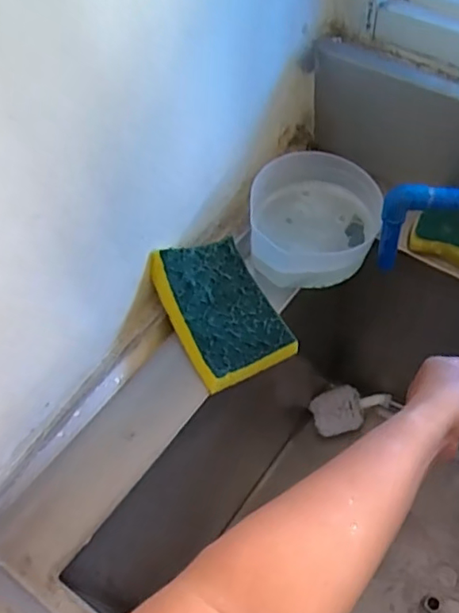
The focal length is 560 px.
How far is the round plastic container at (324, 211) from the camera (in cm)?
62.0
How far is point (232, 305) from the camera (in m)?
0.54
